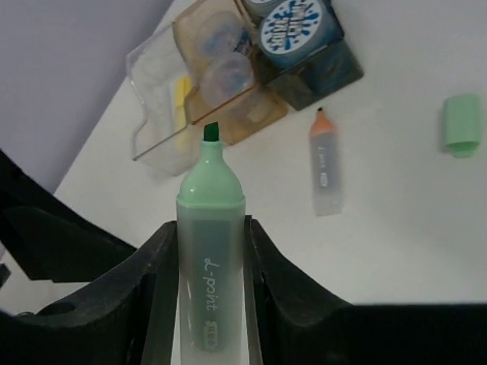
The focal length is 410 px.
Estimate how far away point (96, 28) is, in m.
0.582
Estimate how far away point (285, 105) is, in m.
0.406
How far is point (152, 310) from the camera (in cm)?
8.6
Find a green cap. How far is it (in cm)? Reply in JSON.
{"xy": [462, 112], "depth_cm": 29.8}
